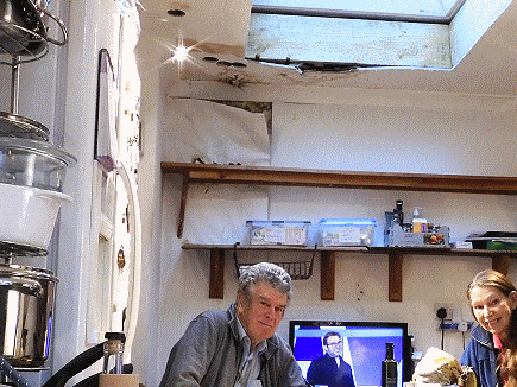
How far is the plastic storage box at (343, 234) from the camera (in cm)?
466.0
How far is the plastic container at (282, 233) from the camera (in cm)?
462.5
